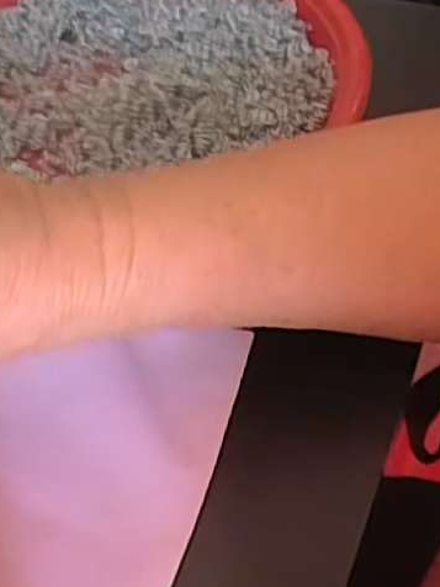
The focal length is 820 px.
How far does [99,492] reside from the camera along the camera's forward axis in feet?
0.935

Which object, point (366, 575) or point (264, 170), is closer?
point (264, 170)

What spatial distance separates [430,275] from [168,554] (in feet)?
0.407

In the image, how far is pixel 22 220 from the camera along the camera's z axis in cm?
21.9

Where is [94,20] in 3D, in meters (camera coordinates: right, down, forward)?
(-0.067, -0.146, 0.441)

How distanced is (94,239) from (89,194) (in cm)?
1.6

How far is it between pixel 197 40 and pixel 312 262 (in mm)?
192

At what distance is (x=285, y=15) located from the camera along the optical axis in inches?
16.70

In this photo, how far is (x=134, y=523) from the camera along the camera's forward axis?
10.84 inches

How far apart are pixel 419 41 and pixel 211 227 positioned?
27.7 centimetres

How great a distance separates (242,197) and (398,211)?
0.167ft

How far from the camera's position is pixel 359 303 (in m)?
0.271

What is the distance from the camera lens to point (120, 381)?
1.002ft

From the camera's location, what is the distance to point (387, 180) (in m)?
0.269

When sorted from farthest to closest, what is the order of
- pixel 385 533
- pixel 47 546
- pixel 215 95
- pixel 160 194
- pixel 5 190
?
1. pixel 385 533
2. pixel 215 95
3. pixel 47 546
4. pixel 160 194
5. pixel 5 190

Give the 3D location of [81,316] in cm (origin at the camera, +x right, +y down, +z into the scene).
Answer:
(-3.9, 0.6, 23.2)

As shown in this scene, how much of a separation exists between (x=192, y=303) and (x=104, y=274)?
31 mm

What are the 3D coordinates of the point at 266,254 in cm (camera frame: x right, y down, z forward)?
(1.4, -1.2, 25.3)

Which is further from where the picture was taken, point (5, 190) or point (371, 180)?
point (371, 180)

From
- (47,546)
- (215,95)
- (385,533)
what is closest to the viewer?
(47,546)

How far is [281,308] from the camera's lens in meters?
0.261

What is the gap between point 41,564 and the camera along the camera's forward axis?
269 mm

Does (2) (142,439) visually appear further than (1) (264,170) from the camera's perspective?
Yes
